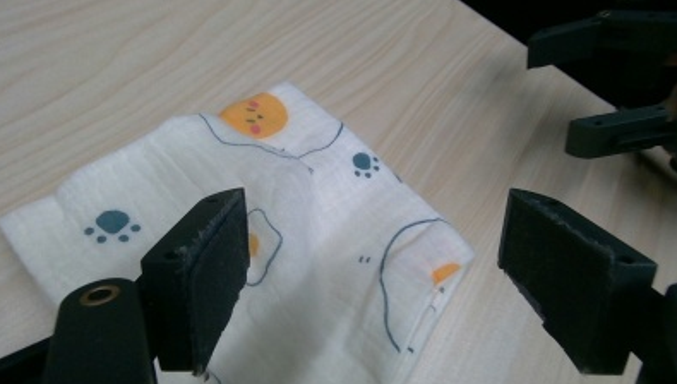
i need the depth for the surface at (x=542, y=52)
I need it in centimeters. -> 23.7 cm
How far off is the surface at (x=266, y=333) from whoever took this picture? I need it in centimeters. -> 13.7 cm
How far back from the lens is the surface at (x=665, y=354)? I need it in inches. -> 2.4 in
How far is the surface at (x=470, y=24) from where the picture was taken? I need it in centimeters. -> 31.7 cm
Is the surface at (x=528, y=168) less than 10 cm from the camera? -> No
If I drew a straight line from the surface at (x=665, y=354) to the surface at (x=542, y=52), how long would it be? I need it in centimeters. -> 22.6 cm
